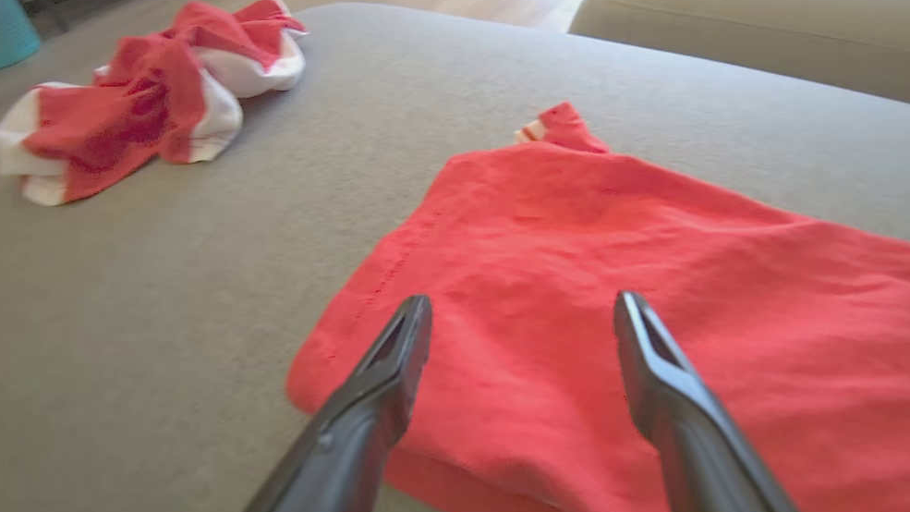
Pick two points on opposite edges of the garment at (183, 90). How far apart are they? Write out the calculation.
Actual size ≈ 22.7 cm
Edges: (22, 177), (302, 26)
Apparent size = sqrt((302 - 22)^2 + (177 - 26)^2) = 318 px
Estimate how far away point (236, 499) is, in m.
0.173
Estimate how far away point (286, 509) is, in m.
0.061
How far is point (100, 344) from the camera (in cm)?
22.0
